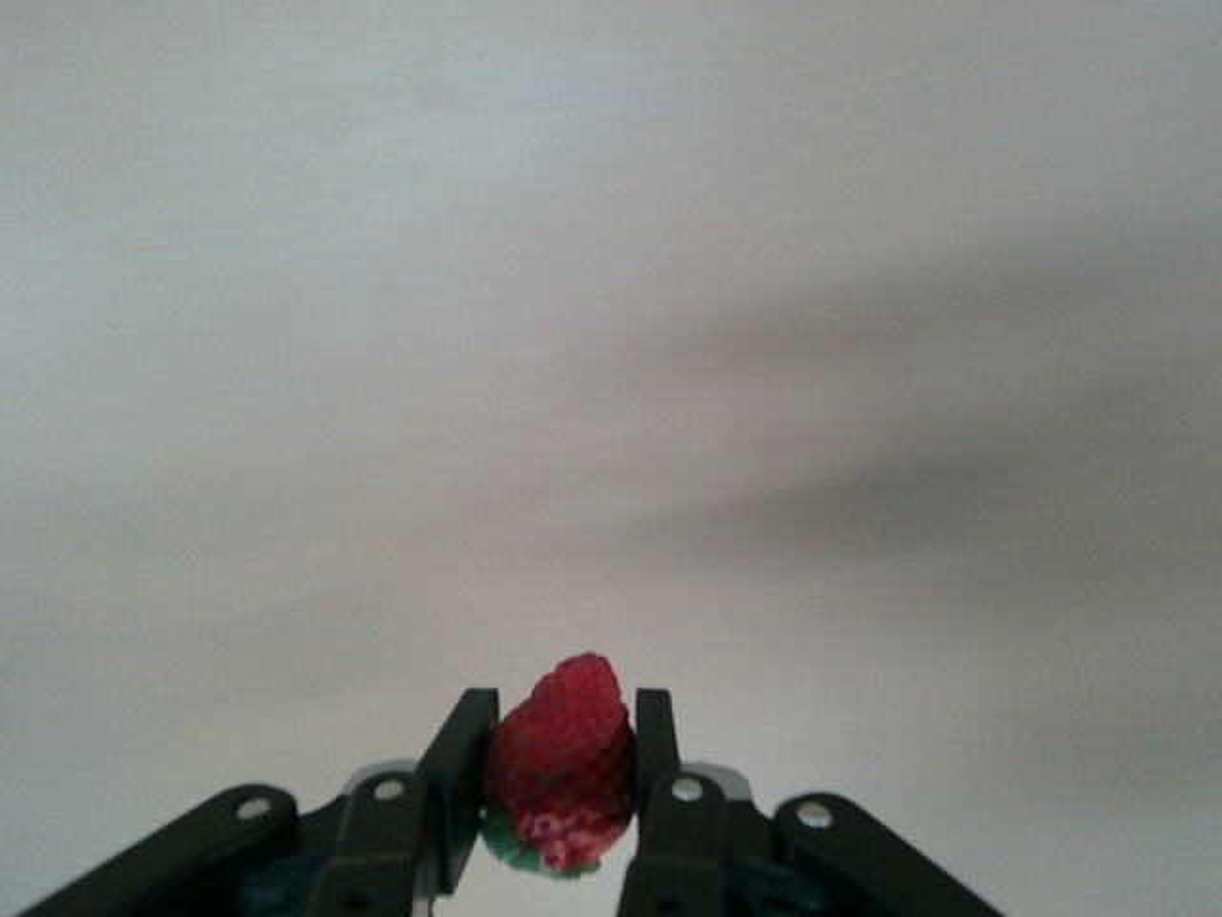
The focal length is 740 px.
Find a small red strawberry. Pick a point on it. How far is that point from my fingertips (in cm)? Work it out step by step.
Where the fingertips would meet: at (567, 730), depth ~ 16.4 cm
Small red strawberry: at (562, 753), depth ~ 13.3 cm
Forward = object depth - fingertip depth = 13.3 - 16.4 = -3.1 cm
Right of the fingertips ~ 0.1 cm
Down from the fingertips ~ -0.7 cm
Distance = sqrt(forward**2 + right**2 + down**2) = sqrt((-3.1)**2 + 0.1**2 + (-0.7)**2) = 3.2 cm
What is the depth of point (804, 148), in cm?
27.4
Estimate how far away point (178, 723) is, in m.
0.39
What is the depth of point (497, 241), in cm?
29.4
